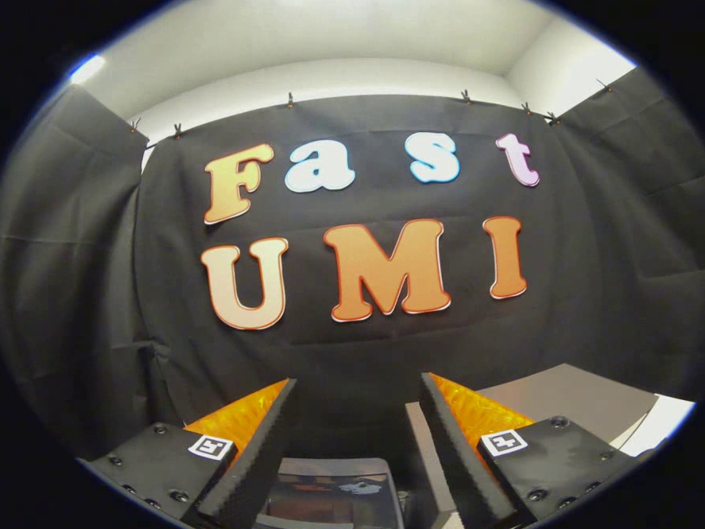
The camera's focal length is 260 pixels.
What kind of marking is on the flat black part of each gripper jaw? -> Each has a small square black-and-white marker.
Please determine whether the black cloth wall near [362, 353] is closer to the camera than the surface at [499, 141]. (Y/N) -> Y
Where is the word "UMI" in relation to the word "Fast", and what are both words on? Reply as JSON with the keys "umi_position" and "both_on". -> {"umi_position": "below the word Fast", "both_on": "black cloth"}
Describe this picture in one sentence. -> A fisheye view shows an open two-jaw gripper in front of black cloth hung with colourful letters reading "Fast UMI".
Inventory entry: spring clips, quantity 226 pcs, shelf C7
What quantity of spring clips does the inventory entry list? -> 226 pcs
